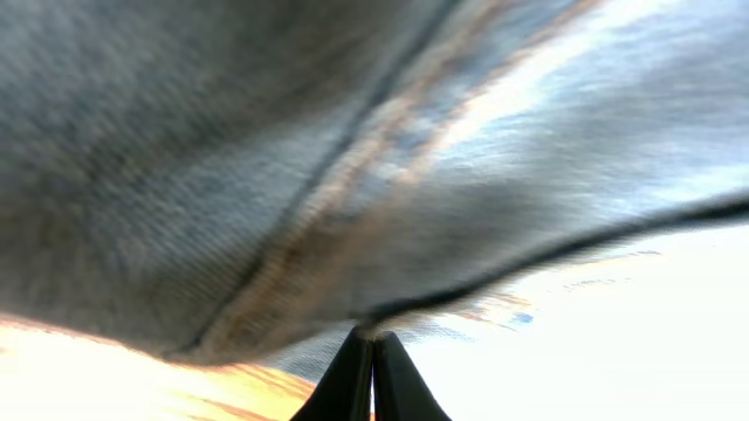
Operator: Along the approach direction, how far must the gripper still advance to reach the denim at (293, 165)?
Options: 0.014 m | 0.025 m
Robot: 0.014 m
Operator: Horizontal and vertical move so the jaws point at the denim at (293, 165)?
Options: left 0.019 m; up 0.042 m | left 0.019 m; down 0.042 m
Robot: left 0.019 m; up 0.042 m
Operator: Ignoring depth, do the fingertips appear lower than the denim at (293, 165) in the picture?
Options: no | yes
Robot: yes
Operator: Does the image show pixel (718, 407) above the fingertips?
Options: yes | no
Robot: no
